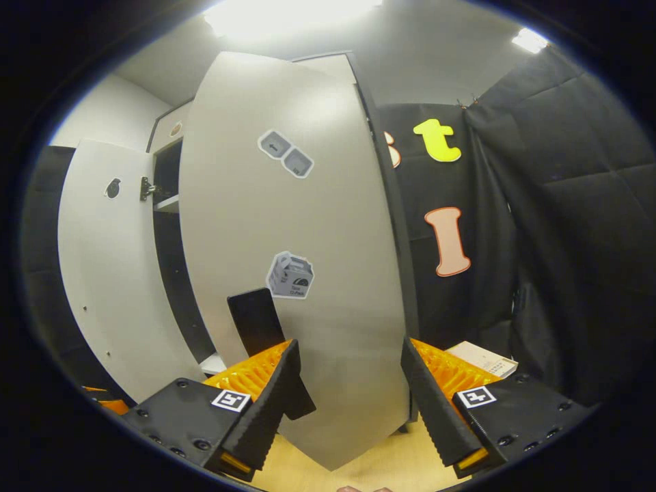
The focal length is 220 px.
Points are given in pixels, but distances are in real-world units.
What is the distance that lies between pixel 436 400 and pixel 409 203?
0.804m

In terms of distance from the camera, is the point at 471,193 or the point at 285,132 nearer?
the point at 285,132

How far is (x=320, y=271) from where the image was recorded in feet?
0.907

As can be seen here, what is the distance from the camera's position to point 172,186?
425 millimetres

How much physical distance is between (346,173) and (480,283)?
827 mm

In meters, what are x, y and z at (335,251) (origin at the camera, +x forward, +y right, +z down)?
(0.277, 0.009, 0.008)

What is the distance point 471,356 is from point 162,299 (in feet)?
2.809

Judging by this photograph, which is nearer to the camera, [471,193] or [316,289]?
[316,289]

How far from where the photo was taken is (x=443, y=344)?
0.732m

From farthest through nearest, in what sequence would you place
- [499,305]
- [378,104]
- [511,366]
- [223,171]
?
[378,104] → [499,305] → [511,366] → [223,171]

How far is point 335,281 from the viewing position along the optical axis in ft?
0.912

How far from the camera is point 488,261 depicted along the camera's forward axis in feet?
2.409

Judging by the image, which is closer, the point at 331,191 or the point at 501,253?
the point at 331,191

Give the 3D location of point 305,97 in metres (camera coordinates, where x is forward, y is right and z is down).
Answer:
(0.274, -0.043, -0.271)

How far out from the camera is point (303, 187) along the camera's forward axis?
27.3 cm

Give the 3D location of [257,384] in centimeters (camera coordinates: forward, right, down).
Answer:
(8.4, -3.7, 7.7)

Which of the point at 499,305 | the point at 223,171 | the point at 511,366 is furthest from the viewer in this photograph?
the point at 499,305

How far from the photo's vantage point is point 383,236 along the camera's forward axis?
27.7 centimetres

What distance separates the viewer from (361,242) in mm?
277

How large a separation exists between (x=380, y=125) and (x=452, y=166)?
2.335 ft

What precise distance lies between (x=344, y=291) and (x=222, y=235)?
183mm

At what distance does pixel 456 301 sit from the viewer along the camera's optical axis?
2.442 ft

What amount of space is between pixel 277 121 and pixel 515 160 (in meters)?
0.863
